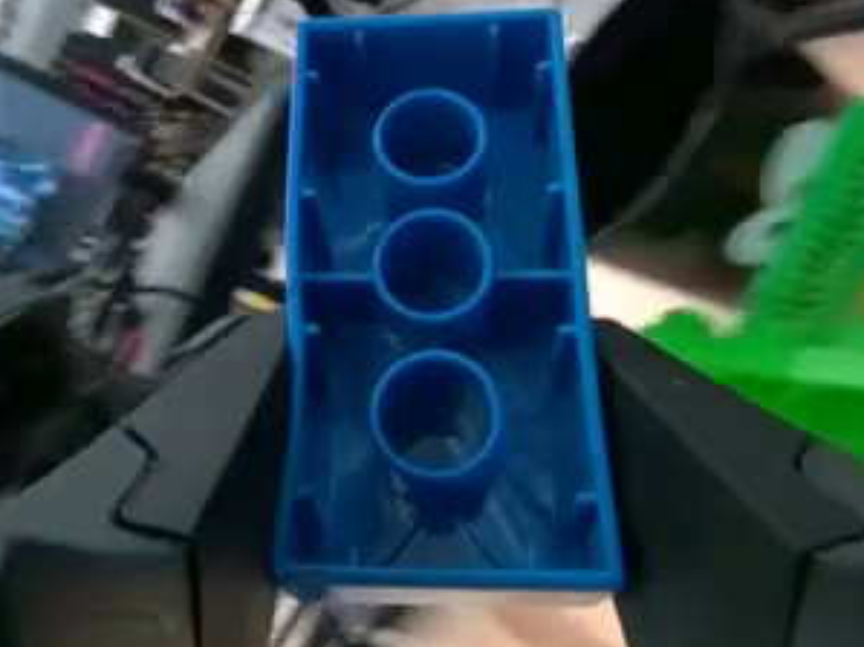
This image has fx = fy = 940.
The breadth of the long blue brick is about 31 mm.
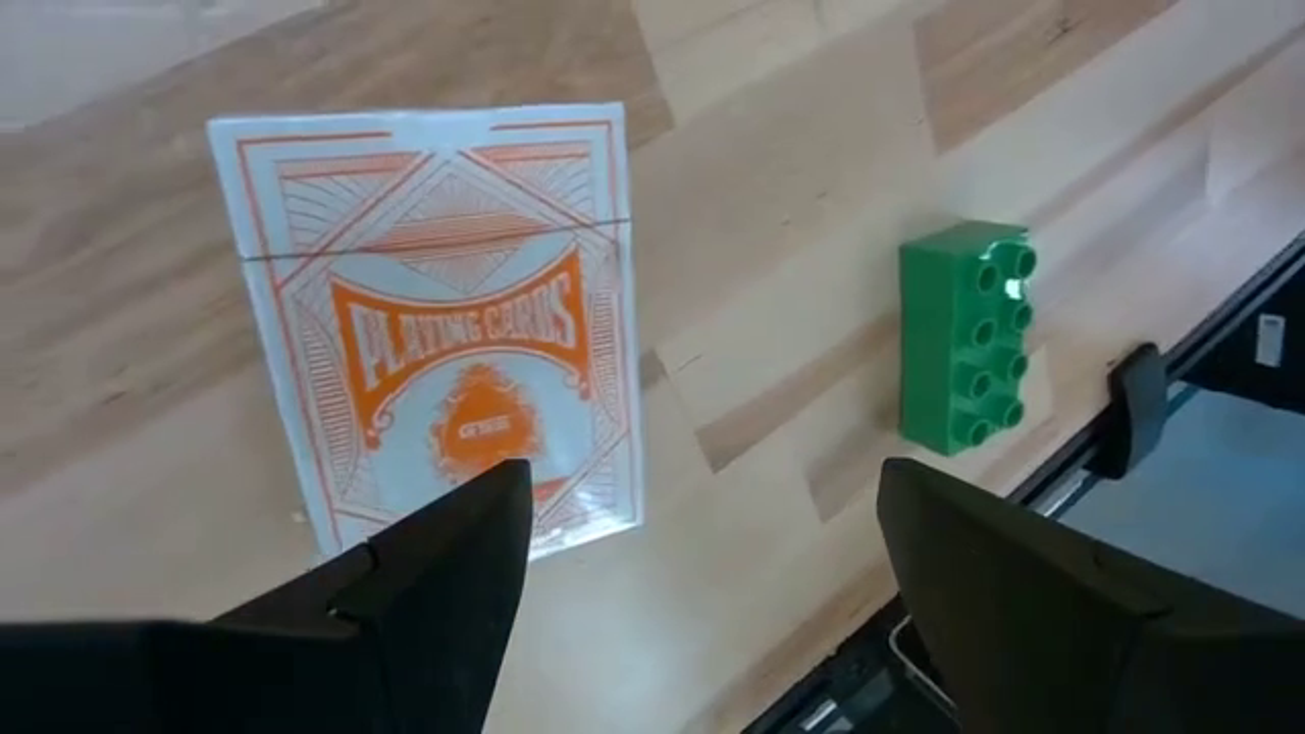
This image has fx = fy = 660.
The breadth of the green brick is about 36 mm.
